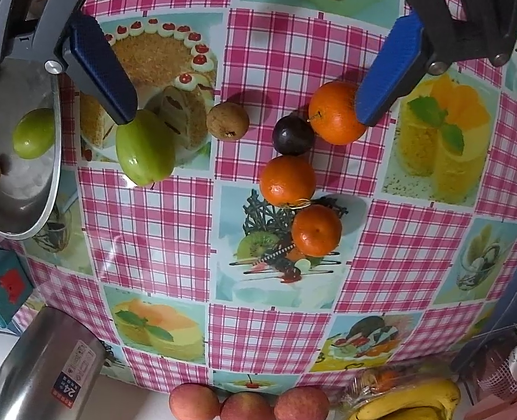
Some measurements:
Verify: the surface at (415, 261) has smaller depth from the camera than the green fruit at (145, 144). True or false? false
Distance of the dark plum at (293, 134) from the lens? 15.5 cm
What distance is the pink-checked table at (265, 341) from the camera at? 25.9 cm
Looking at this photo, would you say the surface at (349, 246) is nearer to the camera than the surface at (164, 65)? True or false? false
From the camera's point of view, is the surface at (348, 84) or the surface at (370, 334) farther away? the surface at (370, 334)
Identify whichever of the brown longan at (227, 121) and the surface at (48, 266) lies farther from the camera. the surface at (48, 266)
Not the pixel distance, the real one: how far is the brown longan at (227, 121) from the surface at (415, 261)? 21.0 cm
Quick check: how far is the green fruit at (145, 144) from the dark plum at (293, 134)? 9.0 cm
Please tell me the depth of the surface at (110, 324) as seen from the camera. 26.3 cm
